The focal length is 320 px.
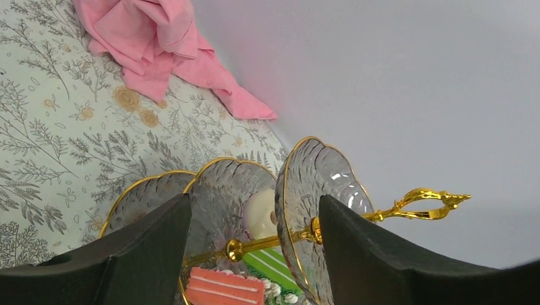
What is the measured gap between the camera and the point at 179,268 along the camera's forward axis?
0.418ft

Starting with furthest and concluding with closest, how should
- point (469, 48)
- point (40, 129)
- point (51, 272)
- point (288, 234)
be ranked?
1. point (469, 48)
2. point (40, 129)
3. point (288, 234)
4. point (51, 272)

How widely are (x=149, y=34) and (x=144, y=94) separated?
8.5cm

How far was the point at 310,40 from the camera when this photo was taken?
23.00 inches

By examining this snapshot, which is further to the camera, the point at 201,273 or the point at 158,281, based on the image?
the point at 201,273

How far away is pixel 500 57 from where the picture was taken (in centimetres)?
50.8

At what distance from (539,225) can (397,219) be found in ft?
0.884

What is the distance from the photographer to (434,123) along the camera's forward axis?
23.58 inches

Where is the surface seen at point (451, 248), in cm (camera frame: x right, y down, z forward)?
(43.6, 23.0, 76.0)

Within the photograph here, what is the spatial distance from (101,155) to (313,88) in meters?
0.409

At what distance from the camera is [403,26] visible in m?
0.525

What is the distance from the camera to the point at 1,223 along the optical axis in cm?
28.5

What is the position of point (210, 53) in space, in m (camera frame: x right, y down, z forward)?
(-0.115, -0.189, 0.607)

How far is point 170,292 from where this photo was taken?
11.4 cm

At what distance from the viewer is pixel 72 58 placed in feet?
1.327

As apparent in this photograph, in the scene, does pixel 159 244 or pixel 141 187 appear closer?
pixel 159 244

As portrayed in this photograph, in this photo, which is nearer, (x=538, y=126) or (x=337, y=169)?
(x=337, y=169)

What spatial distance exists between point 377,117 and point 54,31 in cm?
54.7

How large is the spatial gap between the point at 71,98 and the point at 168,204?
33.8 cm

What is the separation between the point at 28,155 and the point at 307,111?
0.489 metres

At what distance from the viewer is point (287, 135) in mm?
718

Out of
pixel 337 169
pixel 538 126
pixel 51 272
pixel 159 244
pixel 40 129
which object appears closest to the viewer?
pixel 51 272

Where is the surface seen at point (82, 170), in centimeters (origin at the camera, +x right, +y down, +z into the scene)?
(-22.0, 2.1, 36.0)
